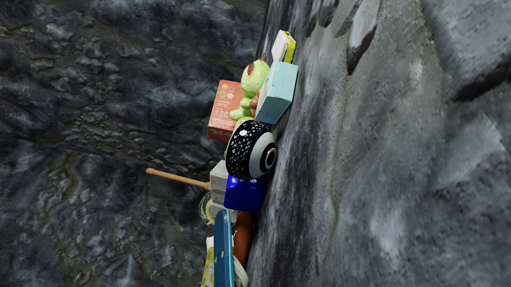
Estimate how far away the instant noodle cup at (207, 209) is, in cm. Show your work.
Edge pixels: (199, 202), (234, 228)
Physical size ≈ 14.4 cm
Size in the image = sqrt((234 - 199)^2 + (228 - 202)^2) = 44 px
Focal length ≈ 370 px
Depth = focal length * physical size / size in the image = 370 * 14.4 / 44 = 121.1 cm
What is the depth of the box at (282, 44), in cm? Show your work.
Edge pixels: (287, 31), (280, 61)
Physical size ≈ 7.4 cm
Size in the image = sqrt((287 - 280)^2 + (61 - 31)^2) = 31 px
Depth = focal length * physical size / size in the image = 370 * 7.4 / 31 = 88.3 cm
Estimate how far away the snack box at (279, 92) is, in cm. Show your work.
Edge pixels: (283, 62), (270, 124)
Physical size ≈ 13.1 cm
Size in the image = sqrt((283 - 270)^2 + (124 - 62)^2) = 63 px
Depth = focal length * physical size / size in the image = 370 * 13.1 / 63 = 76.9 cm
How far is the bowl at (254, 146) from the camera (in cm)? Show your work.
Edge pixels: (251, 119), (251, 179)
Physical size ≈ 11.7 cm
Size in the image = 179 - 119 = 60 px
Depth = focal length * physical size / size in the image = 370 * 11.7 / 60 = 72.2 cm
